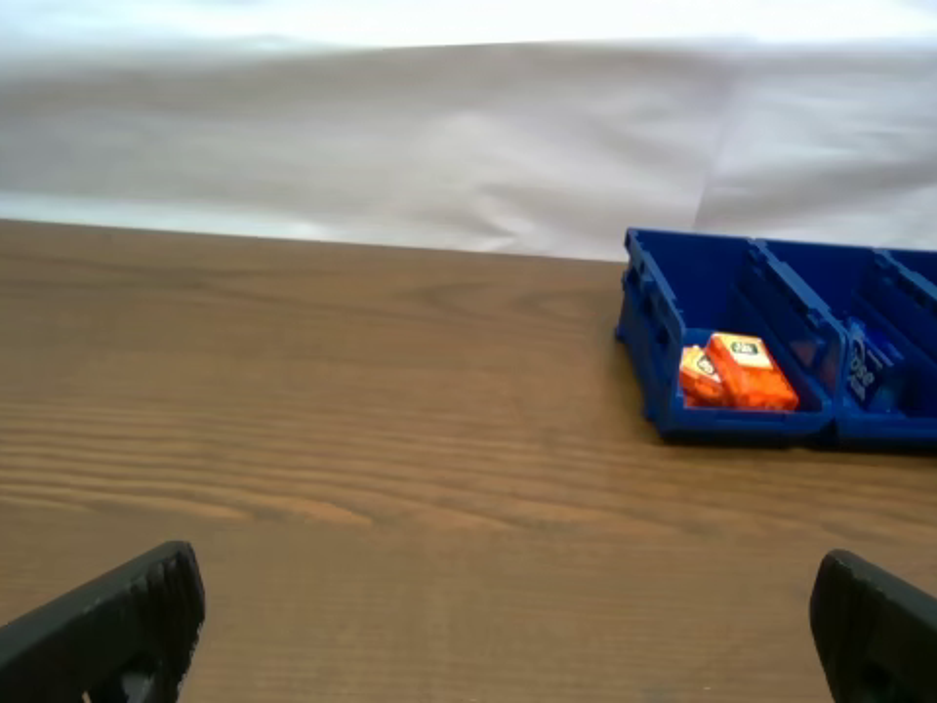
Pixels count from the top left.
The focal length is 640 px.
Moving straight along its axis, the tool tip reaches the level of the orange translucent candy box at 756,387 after 0.268 m.
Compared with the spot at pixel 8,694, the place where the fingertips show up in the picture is higher.
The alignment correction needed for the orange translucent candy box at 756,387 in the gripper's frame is 0.140 m right and 0.113 m down.
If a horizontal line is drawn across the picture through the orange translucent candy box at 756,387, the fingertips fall below it.
